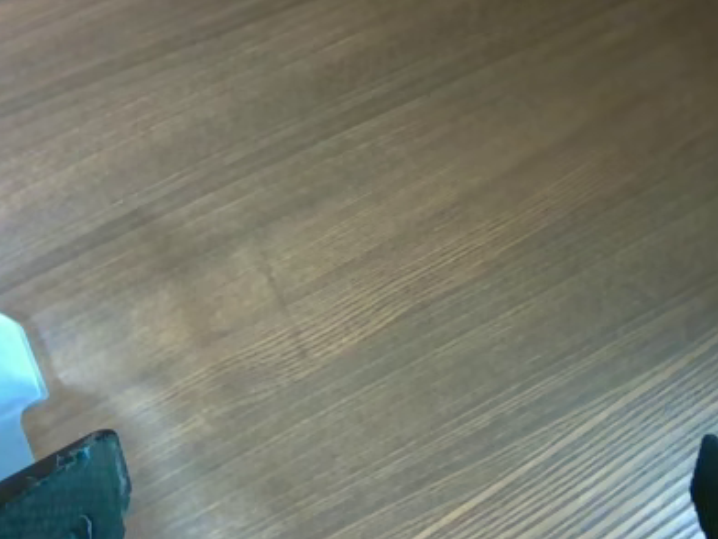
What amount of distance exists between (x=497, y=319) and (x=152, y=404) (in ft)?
0.728

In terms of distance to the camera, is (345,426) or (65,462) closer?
(65,462)

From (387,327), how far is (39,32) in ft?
1.150

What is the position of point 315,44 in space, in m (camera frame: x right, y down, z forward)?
(-0.032, -0.171, 0.452)

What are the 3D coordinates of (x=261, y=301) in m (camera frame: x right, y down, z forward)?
(-0.062, 0.020, 0.398)

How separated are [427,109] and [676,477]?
11.63 inches

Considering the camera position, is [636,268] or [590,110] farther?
[590,110]

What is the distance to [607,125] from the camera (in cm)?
41.5

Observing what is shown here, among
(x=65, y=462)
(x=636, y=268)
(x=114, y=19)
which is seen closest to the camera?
(x=65, y=462)

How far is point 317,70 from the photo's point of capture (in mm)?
445

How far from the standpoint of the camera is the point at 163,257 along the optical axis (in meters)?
0.412

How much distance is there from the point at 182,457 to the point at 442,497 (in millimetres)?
158

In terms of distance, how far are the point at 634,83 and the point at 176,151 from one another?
1.119 ft

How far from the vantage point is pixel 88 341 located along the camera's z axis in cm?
40.0

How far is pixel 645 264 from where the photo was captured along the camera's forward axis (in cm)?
38.4

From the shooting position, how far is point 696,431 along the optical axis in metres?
0.353

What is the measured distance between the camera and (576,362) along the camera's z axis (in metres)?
0.371

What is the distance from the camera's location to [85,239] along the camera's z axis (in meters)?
0.421

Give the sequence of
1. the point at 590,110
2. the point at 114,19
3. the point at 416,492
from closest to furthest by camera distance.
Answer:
the point at 416,492 → the point at 590,110 → the point at 114,19

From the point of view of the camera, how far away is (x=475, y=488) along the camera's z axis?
356 mm

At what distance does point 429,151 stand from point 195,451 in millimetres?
248

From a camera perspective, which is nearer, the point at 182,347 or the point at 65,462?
the point at 65,462

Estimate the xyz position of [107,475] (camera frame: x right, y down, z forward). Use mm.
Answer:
(-37, 31, 95)
